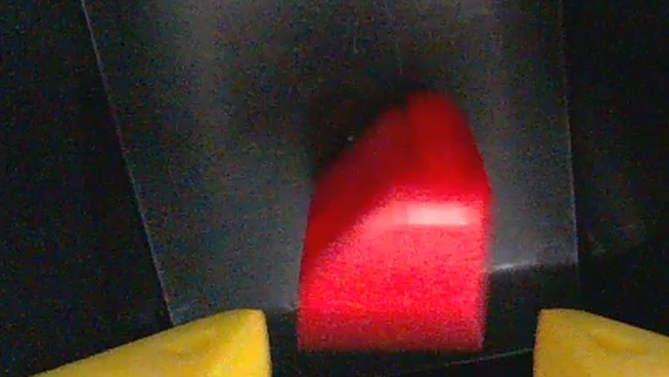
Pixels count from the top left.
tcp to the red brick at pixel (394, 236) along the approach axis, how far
0.7 inches
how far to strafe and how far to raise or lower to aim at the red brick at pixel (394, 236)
0.0 inches left, then 0.2 inches up
